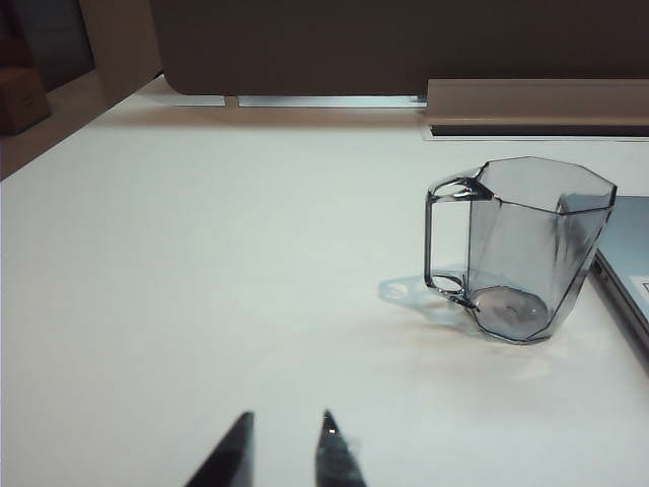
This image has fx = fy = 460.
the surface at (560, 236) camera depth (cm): 25.2
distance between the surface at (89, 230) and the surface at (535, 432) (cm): 40.6
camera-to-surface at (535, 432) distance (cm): 25.0
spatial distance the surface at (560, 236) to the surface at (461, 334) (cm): 9.7
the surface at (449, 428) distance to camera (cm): 25.3
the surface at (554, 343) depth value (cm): 30.5
